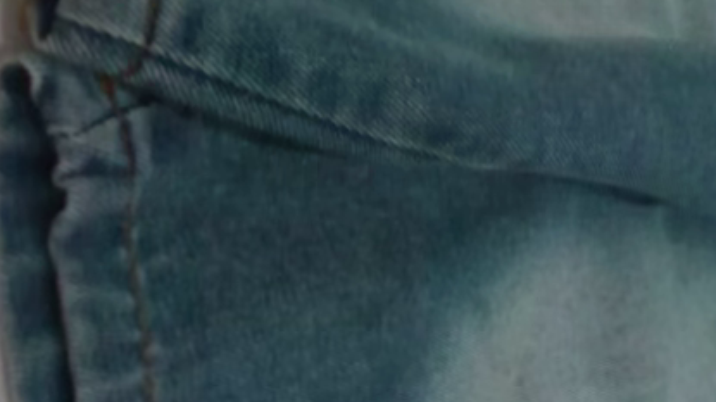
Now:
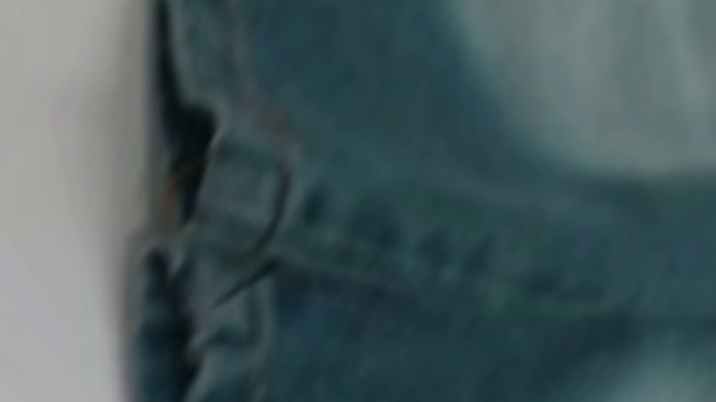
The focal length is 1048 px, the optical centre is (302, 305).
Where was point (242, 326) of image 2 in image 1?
[114, 158]
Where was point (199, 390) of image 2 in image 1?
[65, 224]
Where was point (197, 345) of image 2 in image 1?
[62, 174]
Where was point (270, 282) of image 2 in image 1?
[145, 114]
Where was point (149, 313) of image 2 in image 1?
[8, 137]
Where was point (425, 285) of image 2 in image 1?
[315, 125]
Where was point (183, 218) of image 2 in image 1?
[42, 30]
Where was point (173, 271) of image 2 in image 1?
[33, 92]
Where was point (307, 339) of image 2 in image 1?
[190, 179]
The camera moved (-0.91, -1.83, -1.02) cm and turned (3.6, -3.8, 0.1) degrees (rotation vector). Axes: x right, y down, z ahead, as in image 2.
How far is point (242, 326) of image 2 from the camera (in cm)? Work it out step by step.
Match in image 1: (114, 158)
Lens distortion: small
With the camera's turn undone = (114, 158) rotated by (-3.6, 3.8, -0.1) degrees = (186, 226)
Shift in y = 226 − 326 = -100 px
Pixels from centre = 226 − 305 = -79 px
Depth = (focal length × move down − pixels from centre × move ahead) ÷ shift = (1048 × (-1.83) − (-79) × (-1.02)) ÷ (-100) = (-1917.84 − 80.58) ÷ (-100) = -1998.42 ÷ (-100) = 20.0 cm
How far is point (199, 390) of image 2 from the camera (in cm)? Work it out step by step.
Match in image 1: (65, 224)
Lens distortion: small
With the camera's turn undone = (65, 224) rotated by (-3.6, 3.8, -0.1) degrees = (138, 291)
Shift in y = 291 − 390 = -99 px
Pixels from centre = 291 − 305 = -14 px
Depth = (focal length × move down − pixels from centre × move ahead) ÷ shift = (1048 × (-1.83) − (-14) × (-1.02)) ÷ (-99) = (-1917.84 − 14.28) ÷ (-99) = -1932.12 ÷ (-99) = 19.5 cm
